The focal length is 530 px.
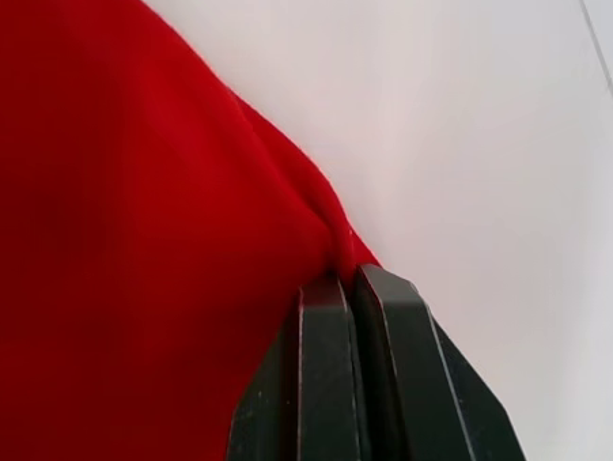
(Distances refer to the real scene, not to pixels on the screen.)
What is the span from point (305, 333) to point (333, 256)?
26mm

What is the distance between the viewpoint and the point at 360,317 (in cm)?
7.8

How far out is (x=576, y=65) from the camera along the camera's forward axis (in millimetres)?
160

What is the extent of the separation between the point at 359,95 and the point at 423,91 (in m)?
0.020

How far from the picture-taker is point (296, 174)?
0.323 feet

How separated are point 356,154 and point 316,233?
0.035 metres

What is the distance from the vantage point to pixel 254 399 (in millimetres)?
64

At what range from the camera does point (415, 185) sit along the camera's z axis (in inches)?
5.21

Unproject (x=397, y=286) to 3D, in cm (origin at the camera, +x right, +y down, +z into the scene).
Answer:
(1.4, 0.8, 7.9)

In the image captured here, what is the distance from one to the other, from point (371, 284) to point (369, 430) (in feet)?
0.075

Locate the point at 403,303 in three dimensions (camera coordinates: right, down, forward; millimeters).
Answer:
(13, 10, 74)

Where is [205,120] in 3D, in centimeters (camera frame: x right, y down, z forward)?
(-1.7, -1.9, 9.2)

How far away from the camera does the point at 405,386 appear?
0.201 ft

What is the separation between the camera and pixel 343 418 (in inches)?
2.31

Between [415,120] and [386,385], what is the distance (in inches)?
3.38

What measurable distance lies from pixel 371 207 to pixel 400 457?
0.241 feet

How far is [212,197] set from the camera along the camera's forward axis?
0.091 meters

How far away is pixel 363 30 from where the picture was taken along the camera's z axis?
0.127 m
